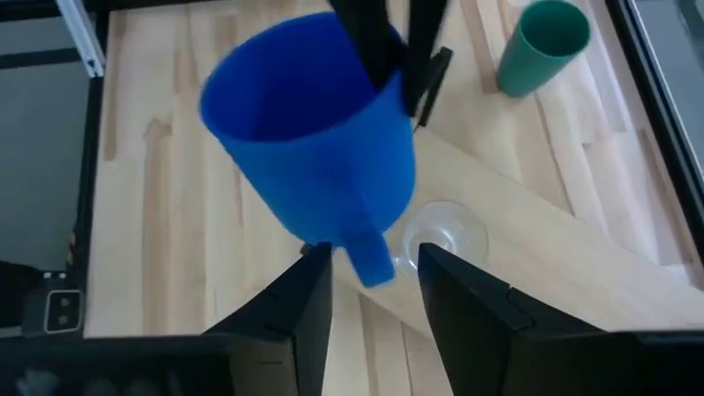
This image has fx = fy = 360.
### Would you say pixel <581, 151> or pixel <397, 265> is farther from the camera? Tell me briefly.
Ranking pixel <581, 151> and pixel <397, 265> by depth, the farther comes out as pixel <581, 151>.

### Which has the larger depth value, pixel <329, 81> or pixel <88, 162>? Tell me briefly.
Given pixel <329, 81> and pixel <88, 162>, the farther one from the lens is pixel <88, 162>.

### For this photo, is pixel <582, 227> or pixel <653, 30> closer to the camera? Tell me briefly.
Of pixel <582, 227> and pixel <653, 30>, the shallower in depth is pixel <582, 227>.

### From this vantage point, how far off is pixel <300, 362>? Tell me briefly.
Pixel <300, 362> has a depth from the camera of 0.062m.

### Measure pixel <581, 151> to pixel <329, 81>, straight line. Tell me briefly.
The Euclidean distance from pixel <581, 151> to pixel <329, 81> measures 0.406m.

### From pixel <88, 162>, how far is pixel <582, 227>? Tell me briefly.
distance from pixel <88, 162> to pixel <582, 227> is roughly 0.597m

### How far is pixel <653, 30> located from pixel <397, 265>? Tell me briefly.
Going straight from pixel <653, 30> to pixel <397, 265> covers 0.499m.

